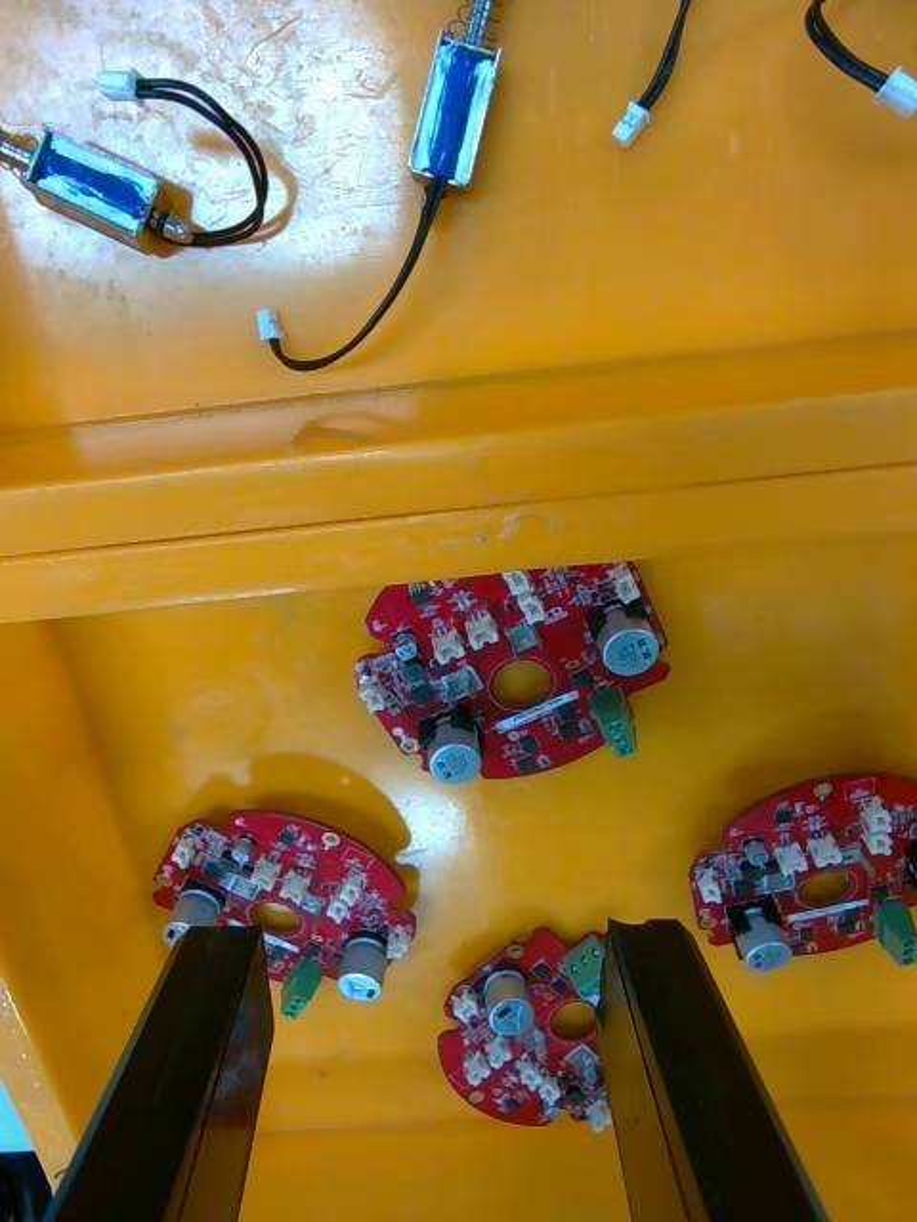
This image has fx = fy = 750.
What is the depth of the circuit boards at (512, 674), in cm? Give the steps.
Physical span ~ 8.9 cm
Opposite edges: (358, 690), (660, 660)
Span in pixels = sqrt((660 - 358)**2 + (690 - 660)**2) = 303 px
Distance from the camera = focal length * physical span / span in pixels = 750 * 8.9 / 303 = 22.0 cm
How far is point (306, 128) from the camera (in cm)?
18.8
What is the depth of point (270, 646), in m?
0.240
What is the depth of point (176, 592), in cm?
16.4
